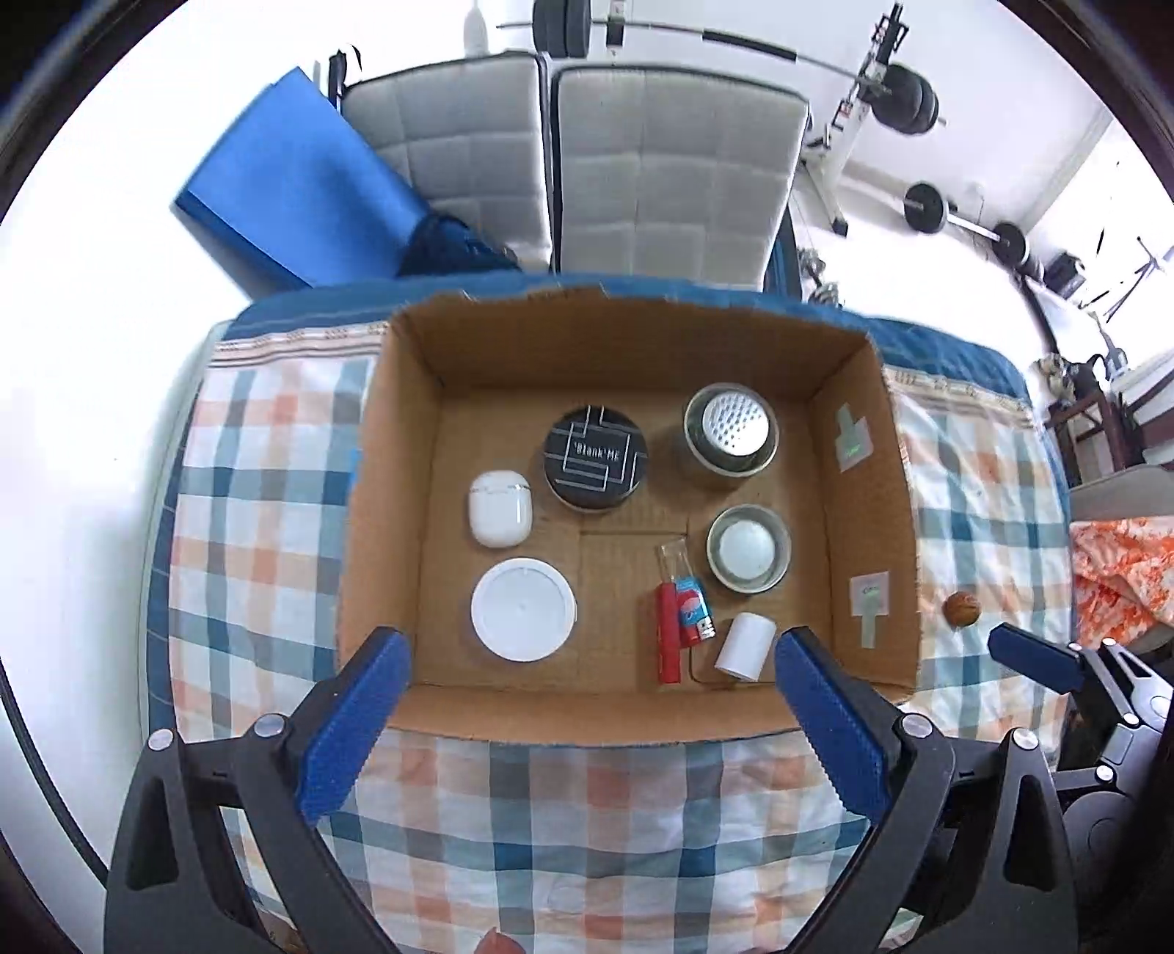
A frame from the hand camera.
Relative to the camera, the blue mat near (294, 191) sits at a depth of 16.8 in.
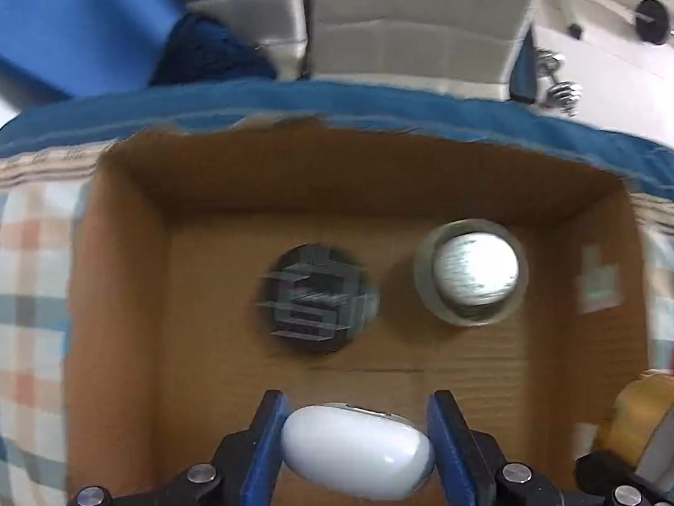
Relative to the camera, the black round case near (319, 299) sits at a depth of 9.9 in.
